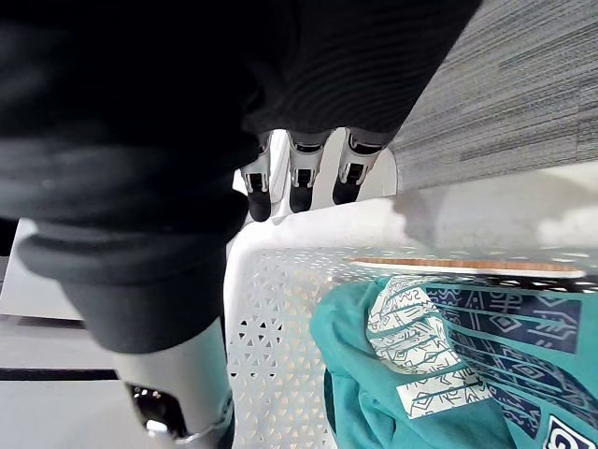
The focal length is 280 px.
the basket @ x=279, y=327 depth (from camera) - 233 millimeters
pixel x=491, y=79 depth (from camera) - 608 millimeters
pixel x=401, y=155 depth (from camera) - 780 millimeters
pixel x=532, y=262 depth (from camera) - 91 millimeters
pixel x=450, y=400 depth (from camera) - 174 millimeters
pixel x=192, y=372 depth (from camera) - 62 millimeters
